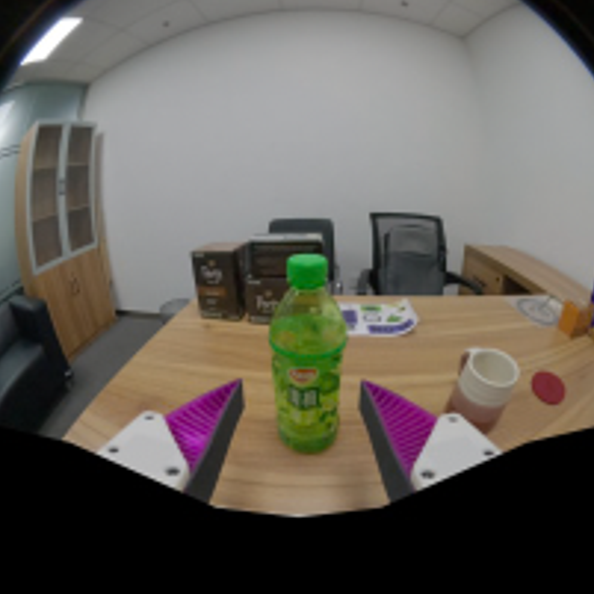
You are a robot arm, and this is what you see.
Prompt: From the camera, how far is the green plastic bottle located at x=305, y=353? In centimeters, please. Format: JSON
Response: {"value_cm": 18.9}

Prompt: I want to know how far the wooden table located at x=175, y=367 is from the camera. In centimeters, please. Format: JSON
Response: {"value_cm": 41.1}

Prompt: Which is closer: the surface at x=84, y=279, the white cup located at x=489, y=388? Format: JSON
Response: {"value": "white cup located at x=489, y=388"}

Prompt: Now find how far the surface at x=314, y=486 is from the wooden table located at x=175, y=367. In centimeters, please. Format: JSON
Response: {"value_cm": 31.0}

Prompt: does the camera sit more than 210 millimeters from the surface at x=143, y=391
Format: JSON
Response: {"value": true}

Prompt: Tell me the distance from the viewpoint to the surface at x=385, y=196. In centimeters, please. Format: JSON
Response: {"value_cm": 145.4}

